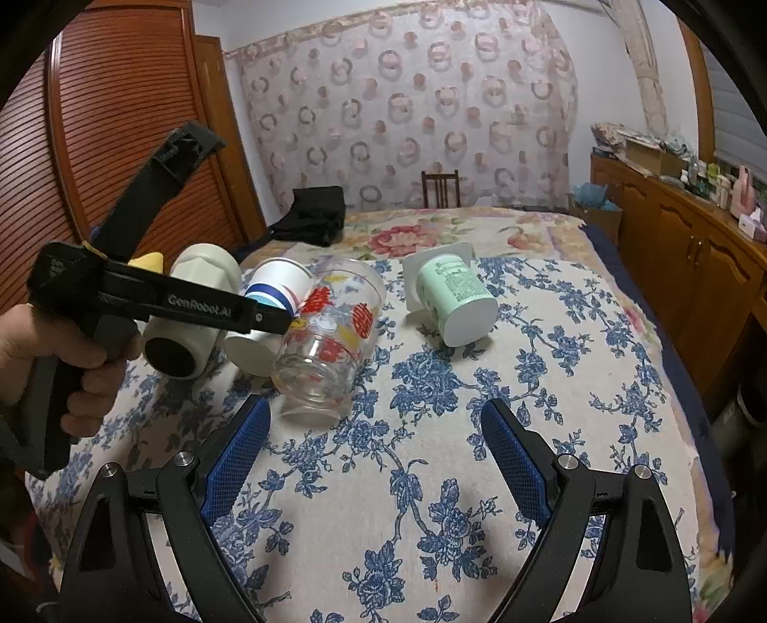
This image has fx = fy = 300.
(1) Tell me the width of the cup near (329, 338) in the real world.
Solution: 5.3 cm
(2) Farther one, the cup near (329, 338) or the floral bedspread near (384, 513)?
Solution: The cup
(3) What's the real length of the cup near (329, 338), longest dimension?
Solution: 11.4 cm
